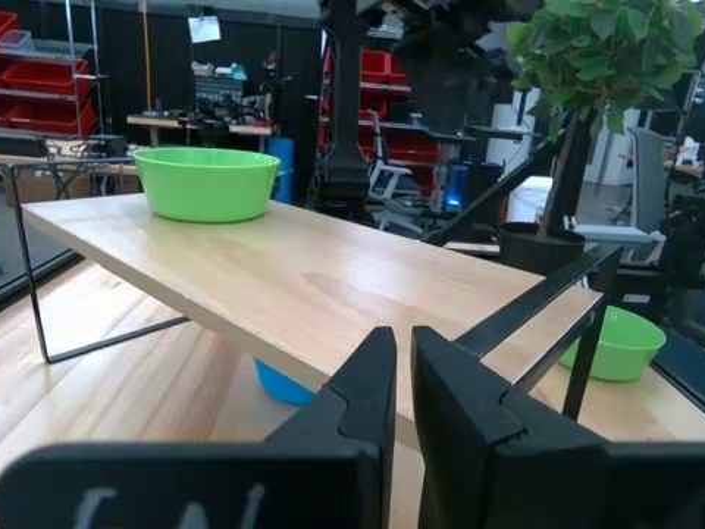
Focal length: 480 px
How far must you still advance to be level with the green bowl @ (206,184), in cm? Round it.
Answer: 27
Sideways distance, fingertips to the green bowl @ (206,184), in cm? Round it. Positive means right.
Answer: -13
